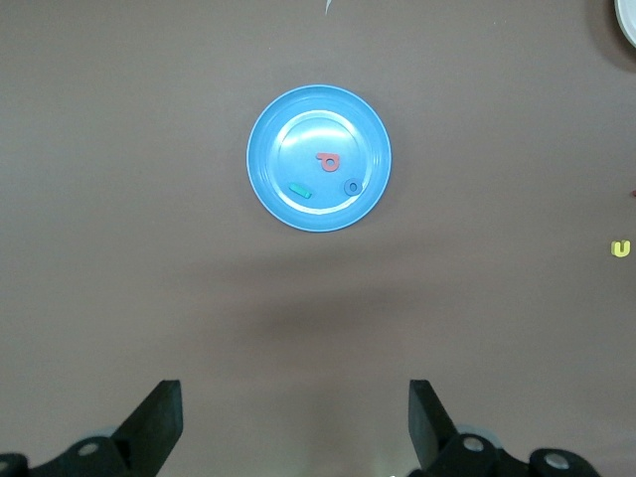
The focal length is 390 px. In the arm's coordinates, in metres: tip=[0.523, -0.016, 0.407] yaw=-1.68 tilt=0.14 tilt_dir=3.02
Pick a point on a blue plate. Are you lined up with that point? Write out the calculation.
Blue plate: at (271, 195)
Spot straight below the gripper: (314, 225)
Gap right in the picture ≈ -0.060 m
Gap up in the picture ≈ 0.043 m
Picture right, in the arm's axes = (cos(yaw), sin(yaw)) = (cos(-1.68), sin(-1.68)) = (-0.109, -0.994)
Picture up, in the arm's axes = (-sin(yaw), cos(yaw)) = (0.994, -0.109)
Move = gap right × picture right + gap up × picture up = -0.060 × (-0.109, -0.994) + 0.043 × (0.994, -0.109) = (0.049, 0.055) m
Goal = tip + move = (0.523, -0.016) + (0.049, 0.055) = (0.572, 0.039) m
Length of the move = √(0.049² + 0.055²) = 0.074 m
Lined up (within 0.02 m)? 0.074 ≥ 0.02, so no
